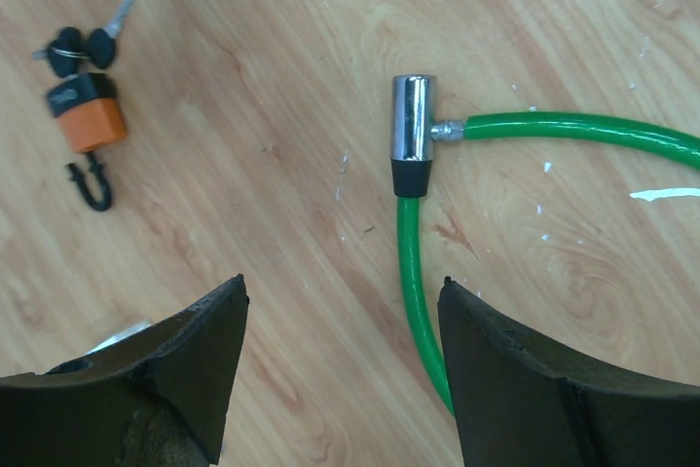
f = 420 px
Question: Which way to the key seen at (100, 46) from the tool tip, left or right?
Answer: Left.

Question: would 4.7 inches of forward travel leave the gripper short of the padlock
Return a boolean.
Answer: True

Question: Operator check: the padlock left or right of TCP?
Answer: Left.

Question: how much further does the gripper need to advance to be level with the key seen at (100, 46)
Answer in inches. Say it as you would aloud.
Answer: Seven inches.

